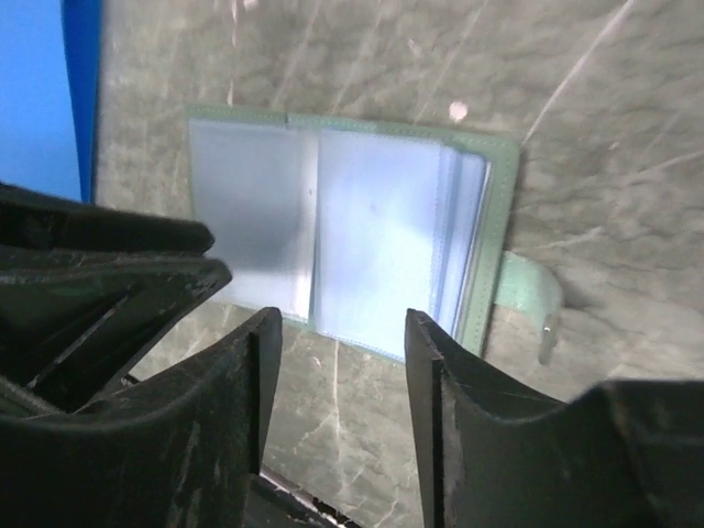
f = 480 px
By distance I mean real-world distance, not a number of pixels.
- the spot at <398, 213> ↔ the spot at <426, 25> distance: 7.3 centimetres.
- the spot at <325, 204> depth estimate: 22.0 centimetres.
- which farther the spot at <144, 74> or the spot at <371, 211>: The spot at <144, 74>.
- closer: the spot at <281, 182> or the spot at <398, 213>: The spot at <398, 213>.
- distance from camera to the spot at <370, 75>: 19.3 centimetres.
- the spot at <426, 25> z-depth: 17.6 centimetres.
